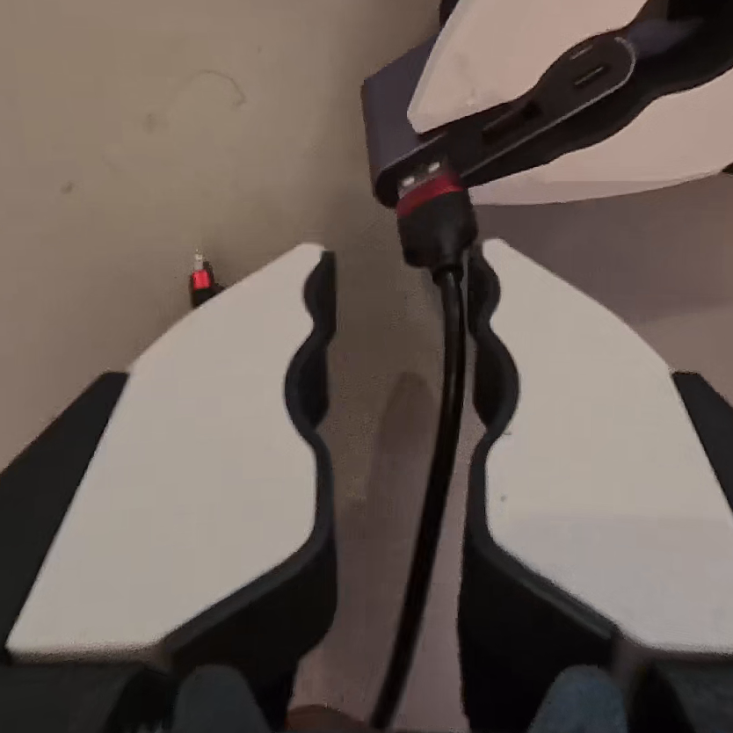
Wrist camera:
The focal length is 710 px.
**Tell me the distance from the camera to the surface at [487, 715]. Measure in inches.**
8.4

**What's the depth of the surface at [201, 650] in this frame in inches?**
2.7

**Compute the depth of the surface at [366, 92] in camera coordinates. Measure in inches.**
6.5

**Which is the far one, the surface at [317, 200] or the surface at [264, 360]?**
surface at [317, 200]

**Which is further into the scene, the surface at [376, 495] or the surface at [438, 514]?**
surface at [376, 495]

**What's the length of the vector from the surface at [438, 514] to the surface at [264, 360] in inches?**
3.7

